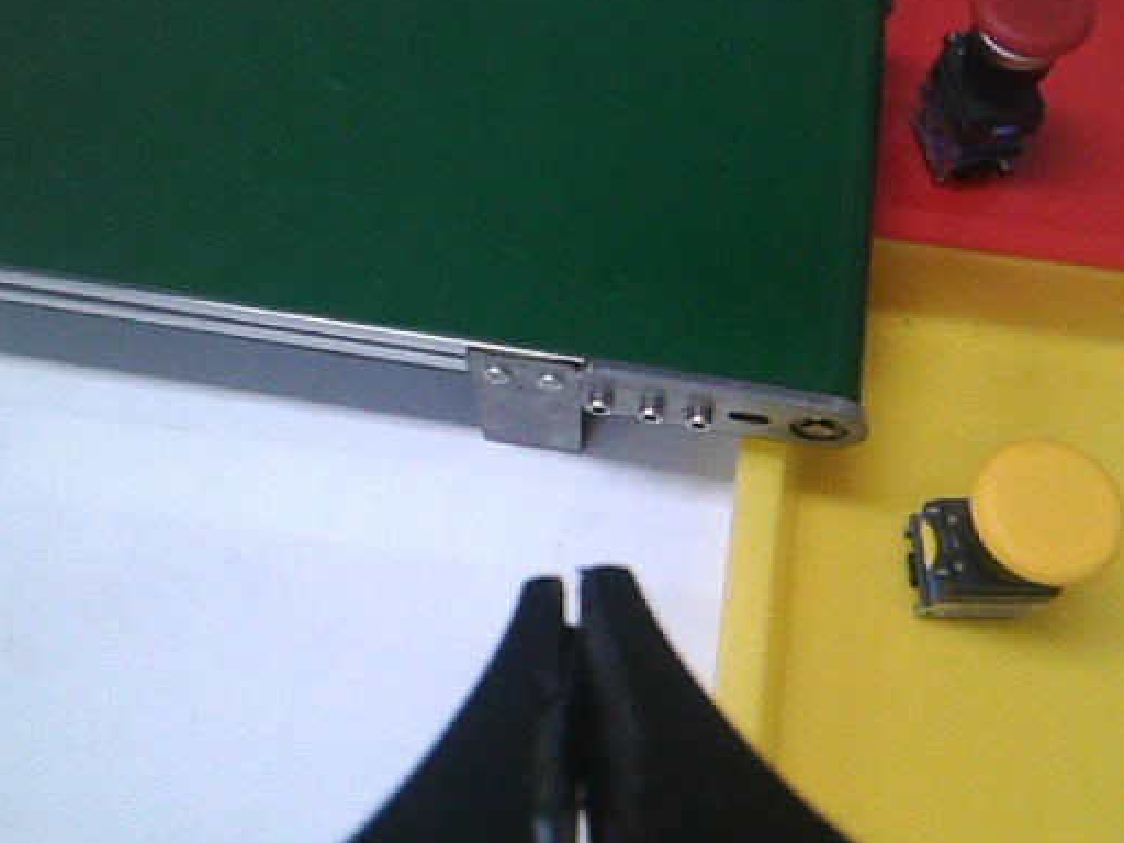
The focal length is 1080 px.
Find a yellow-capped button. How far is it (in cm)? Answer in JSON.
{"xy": [1046, 508], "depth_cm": 27.4}
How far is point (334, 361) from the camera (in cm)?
36.3
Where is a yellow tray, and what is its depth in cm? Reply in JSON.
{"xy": [1065, 760], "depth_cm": 32.3}
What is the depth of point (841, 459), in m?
0.363
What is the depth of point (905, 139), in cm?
41.1
